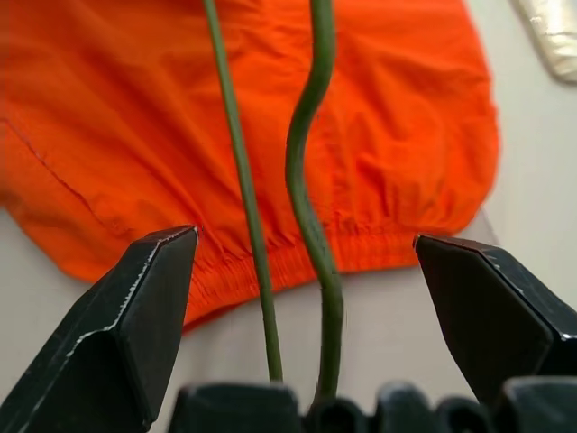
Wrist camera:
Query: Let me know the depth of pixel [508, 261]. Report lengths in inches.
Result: 2.7 in
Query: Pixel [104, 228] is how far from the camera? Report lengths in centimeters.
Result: 15.1 cm
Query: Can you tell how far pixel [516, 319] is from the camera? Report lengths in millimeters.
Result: 62 mm
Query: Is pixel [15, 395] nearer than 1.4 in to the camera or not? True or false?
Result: false
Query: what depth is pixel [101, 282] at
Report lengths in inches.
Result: 2.5 in
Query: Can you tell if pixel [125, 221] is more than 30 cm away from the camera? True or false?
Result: false
